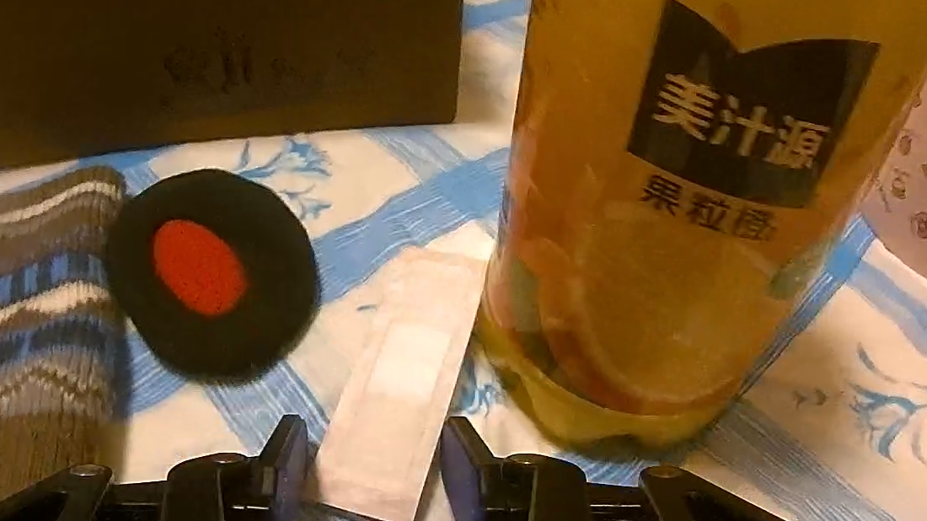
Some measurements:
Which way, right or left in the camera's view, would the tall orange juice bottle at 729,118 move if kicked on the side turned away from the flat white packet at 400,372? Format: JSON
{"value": "left"}
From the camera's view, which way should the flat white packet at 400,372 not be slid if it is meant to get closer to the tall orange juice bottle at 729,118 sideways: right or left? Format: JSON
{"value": "left"}
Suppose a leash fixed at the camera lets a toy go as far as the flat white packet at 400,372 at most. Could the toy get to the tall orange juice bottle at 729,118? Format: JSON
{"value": "yes"}
